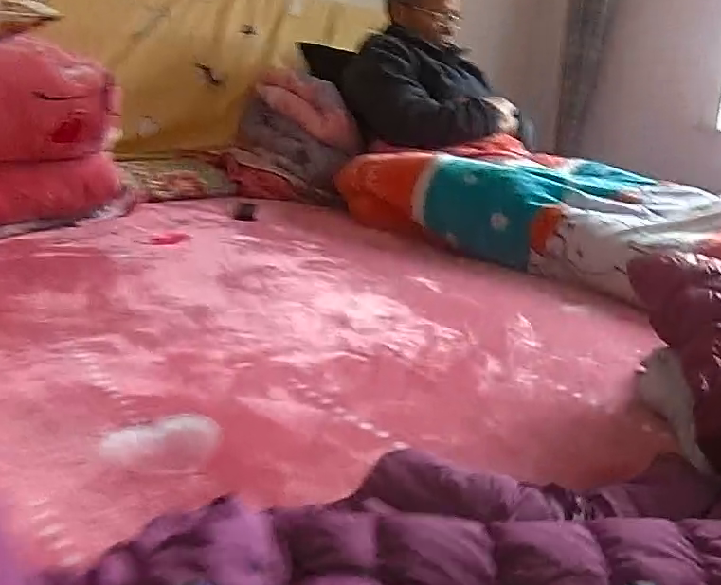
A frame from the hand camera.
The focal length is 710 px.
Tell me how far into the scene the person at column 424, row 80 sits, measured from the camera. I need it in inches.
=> 59.3 inches.
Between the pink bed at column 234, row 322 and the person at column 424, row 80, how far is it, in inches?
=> My estimate is 39.3 inches.
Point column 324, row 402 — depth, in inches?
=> It's roughly 20.1 inches from the lens.
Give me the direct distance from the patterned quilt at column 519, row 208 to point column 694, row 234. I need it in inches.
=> Approximately 10.2 inches.
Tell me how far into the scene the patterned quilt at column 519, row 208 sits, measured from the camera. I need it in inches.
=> Approximately 40.4 inches.
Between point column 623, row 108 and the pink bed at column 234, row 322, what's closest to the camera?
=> That's the pink bed at column 234, row 322.
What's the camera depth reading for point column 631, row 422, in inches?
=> Roughly 19.7 inches.
